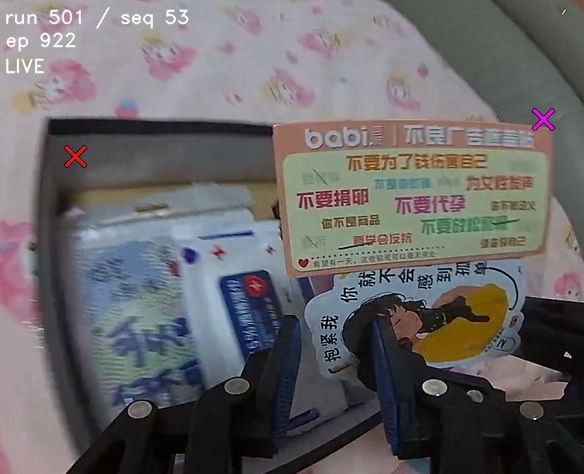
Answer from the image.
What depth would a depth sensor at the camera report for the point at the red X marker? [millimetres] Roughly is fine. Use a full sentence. From the lens, the point at the red X marker is about 190 millimetres away.
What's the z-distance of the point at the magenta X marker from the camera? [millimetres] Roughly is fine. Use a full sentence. The z-distance from the camera to the point at the magenta X marker is 552 millimetres.
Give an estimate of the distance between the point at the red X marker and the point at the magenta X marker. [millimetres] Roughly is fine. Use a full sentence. The point at the red X marker and the point at the magenta X marker sit about 844 millimetres from each other.
